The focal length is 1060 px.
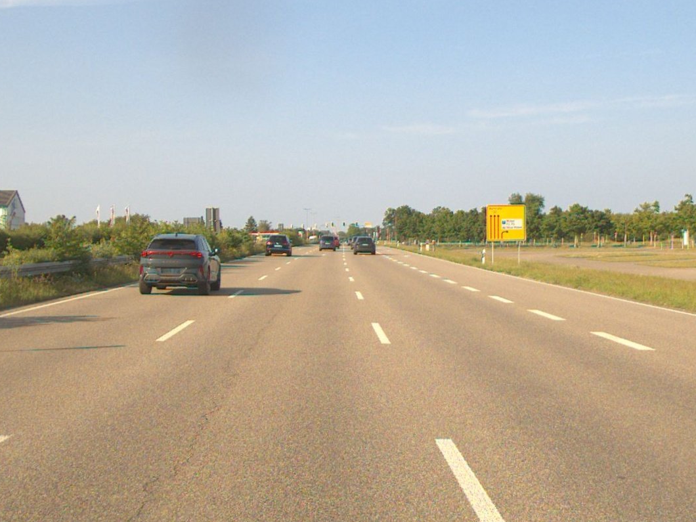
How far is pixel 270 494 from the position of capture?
654 cm

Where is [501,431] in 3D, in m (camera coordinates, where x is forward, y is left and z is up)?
(8.64, -1.26, -1.33)

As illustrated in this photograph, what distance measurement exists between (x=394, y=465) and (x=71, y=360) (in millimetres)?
7306

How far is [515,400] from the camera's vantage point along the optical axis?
1025 centimetres

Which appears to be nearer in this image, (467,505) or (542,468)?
(467,505)

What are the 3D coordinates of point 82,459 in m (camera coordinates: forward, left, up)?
(7.52, 1.85, -1.31)

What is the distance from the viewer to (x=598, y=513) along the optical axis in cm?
604

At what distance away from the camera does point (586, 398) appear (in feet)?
34.6

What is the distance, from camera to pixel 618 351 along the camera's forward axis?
1494 cm

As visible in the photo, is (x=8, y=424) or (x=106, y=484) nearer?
(x=106, y=484)

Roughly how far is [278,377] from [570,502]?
19.5 feet

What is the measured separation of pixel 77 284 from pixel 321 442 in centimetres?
2468

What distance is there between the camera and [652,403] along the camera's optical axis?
1021 cm

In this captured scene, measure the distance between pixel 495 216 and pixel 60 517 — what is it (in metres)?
63.3

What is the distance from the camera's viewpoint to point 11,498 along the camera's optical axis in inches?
252

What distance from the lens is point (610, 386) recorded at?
1140 centimetres

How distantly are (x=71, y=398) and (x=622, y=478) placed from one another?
18.4 ft

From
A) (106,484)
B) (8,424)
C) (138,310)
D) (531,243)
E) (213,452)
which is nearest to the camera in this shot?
(106,484)

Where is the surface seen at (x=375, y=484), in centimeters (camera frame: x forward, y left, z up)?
(678, -18, -136)

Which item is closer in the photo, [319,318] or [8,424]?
[8,424]

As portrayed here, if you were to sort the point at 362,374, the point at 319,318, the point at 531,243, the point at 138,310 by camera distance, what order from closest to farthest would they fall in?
1. the point at 362,374
2. the point at 319,318
3. the point at 138,310
4. the point at 531,243

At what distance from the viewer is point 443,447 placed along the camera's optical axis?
7.91 m

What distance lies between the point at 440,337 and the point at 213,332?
3799 millimetres
